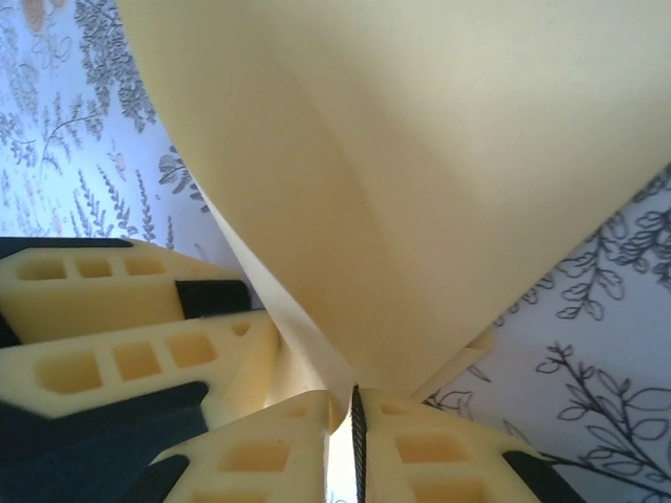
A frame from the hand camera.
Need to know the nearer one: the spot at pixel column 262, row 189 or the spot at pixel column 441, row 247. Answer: Closer: the spot at pixel column 441, row 247
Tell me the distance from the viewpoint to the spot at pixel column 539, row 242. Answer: Looks like 6.4 centimetres.
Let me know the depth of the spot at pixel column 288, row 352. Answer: 10.7 centimetres, roughly.
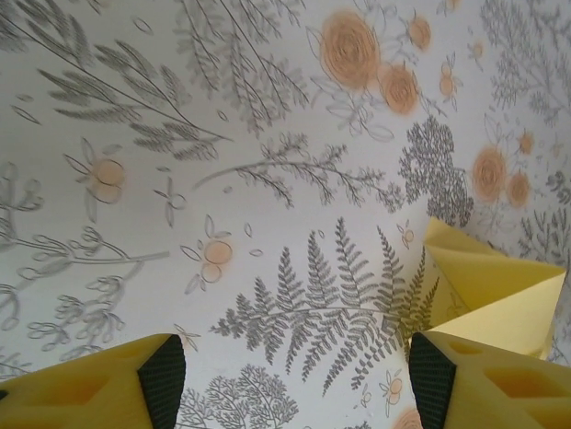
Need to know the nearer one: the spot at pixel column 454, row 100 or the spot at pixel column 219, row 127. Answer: Closer: the spot at pixel column 219, row 127
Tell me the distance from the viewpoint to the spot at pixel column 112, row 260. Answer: Looks like 14.8 centimetres.
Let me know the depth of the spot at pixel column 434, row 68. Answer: 22.8 centimetres, roughly.
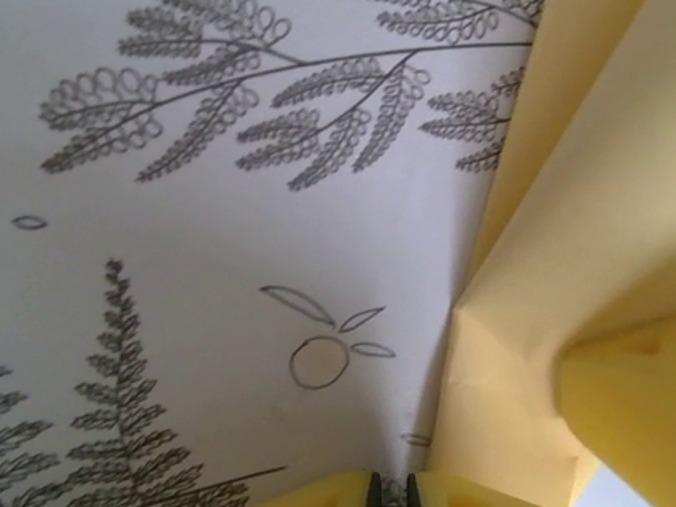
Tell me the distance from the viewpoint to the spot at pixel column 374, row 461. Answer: Looks like 9.4 centimetres.
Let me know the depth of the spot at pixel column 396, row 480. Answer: 9.6 centimetres, roughly.
